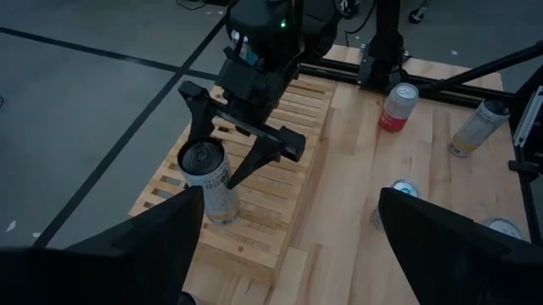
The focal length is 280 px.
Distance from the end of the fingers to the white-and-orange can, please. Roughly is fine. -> 0.21 metres
